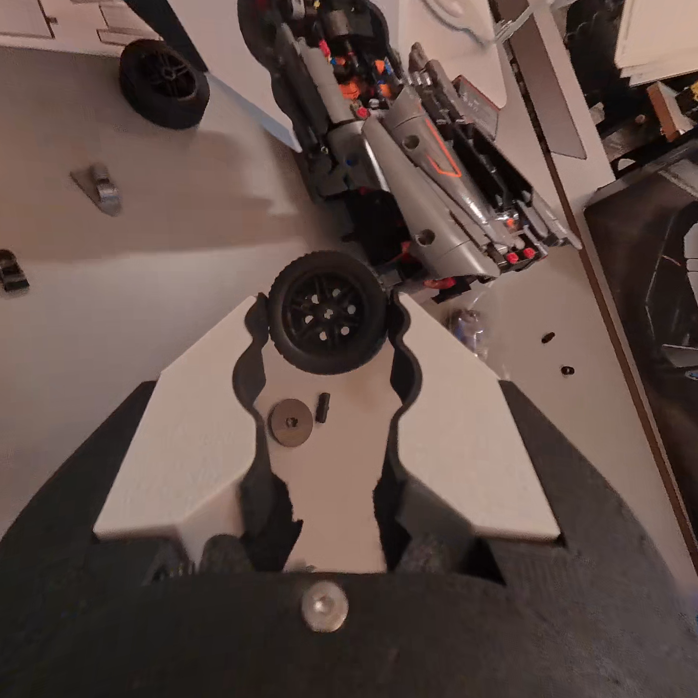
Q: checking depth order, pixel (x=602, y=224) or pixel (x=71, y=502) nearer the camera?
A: pixel (x=71, y=502)
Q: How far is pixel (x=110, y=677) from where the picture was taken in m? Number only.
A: 0.044
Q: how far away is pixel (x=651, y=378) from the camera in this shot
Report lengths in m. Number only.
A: 0.431
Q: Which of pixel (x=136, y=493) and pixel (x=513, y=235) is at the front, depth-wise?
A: pixel (x=136, y=493)
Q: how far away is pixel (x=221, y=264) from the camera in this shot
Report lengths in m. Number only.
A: 0.200
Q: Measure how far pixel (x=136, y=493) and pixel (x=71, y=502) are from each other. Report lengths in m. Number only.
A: 0.010
